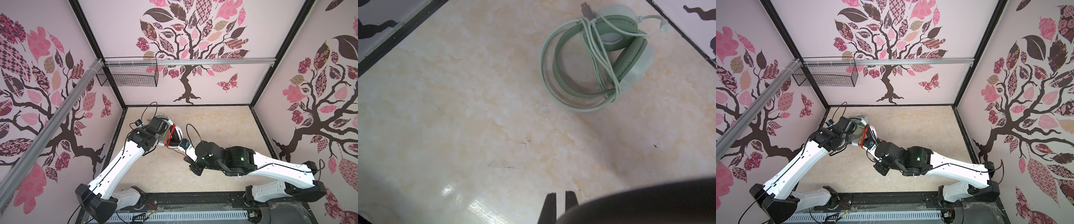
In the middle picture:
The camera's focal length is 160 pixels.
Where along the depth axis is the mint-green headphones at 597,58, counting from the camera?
I'd say 28 centimeters.
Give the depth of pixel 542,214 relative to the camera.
Close to 8 centimeters.
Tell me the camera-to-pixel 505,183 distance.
I'd estimate 31 centimeters.
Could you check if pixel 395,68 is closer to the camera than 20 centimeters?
no
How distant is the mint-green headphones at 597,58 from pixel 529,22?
17 centimeters
